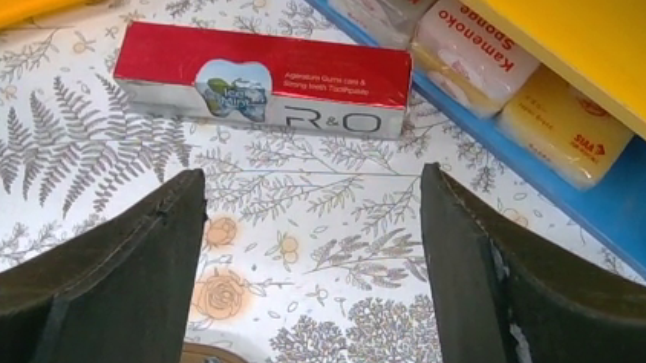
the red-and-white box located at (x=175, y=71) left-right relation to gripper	left
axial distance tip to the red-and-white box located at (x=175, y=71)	0.18 metres
